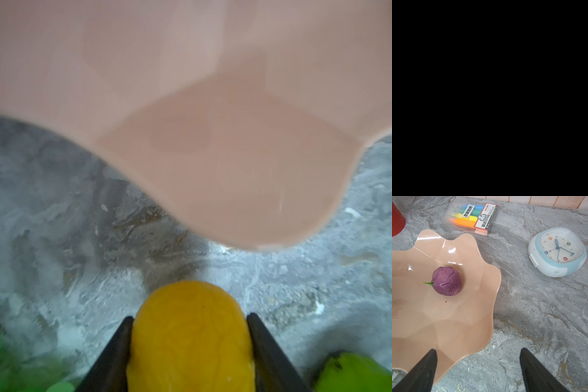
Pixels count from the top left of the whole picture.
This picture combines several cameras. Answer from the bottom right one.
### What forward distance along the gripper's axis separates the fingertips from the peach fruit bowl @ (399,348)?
About 6.4 cm.

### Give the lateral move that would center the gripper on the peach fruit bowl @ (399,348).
Left 12.9 cm.

